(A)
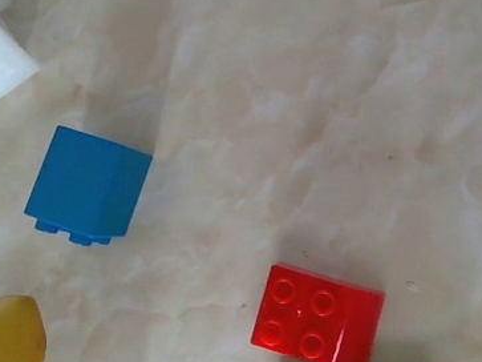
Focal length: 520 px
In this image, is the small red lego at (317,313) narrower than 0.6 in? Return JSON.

{"value": false}

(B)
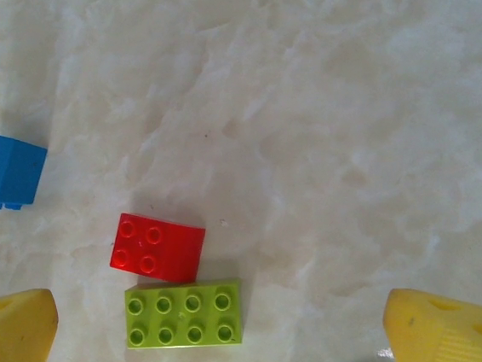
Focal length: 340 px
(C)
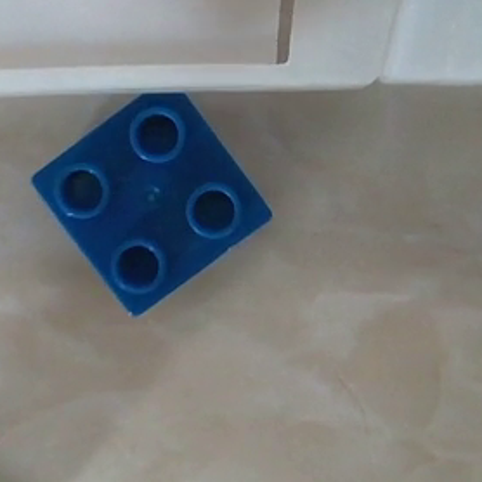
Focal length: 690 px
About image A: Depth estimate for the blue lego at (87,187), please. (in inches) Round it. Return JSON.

{"value_in": 8}

